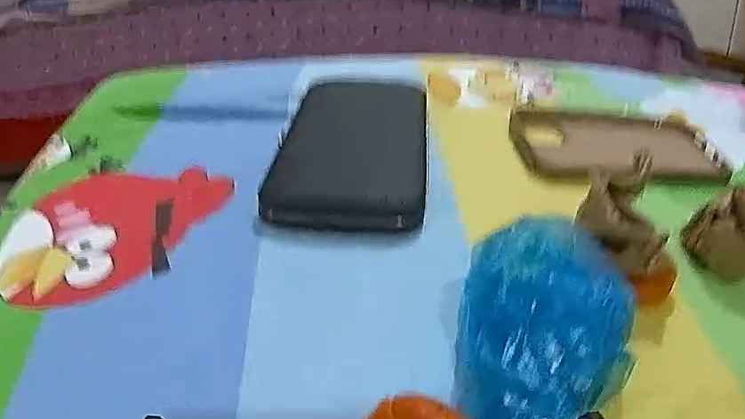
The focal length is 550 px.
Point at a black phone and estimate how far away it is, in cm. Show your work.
Location: (344, 170)
Opposite edges: (276, 152), (426, 158)
Apparent span = √((426 − 276)² + (158 − 152)²) = 150 px
Physical span ≈ 8.0 cm
Distance from the camera = focal length × physical span / apparent span = 550 × 8.0 / 150 = 29.3 cm
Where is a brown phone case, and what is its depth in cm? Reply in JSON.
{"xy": [620, 148], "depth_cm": 32.6}
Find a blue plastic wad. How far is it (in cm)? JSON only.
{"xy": [540, 352], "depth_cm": 15.8}
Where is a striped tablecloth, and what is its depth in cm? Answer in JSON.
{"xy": [211, 352], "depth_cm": 20.2}
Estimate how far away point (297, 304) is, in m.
0.22
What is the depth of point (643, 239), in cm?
20.6
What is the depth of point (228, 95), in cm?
37.8
